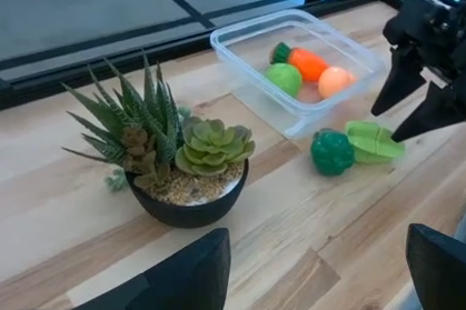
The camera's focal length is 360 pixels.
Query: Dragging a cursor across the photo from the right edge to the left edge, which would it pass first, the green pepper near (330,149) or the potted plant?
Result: The green pepper
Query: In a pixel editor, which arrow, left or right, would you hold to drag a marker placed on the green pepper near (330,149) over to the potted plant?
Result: Left
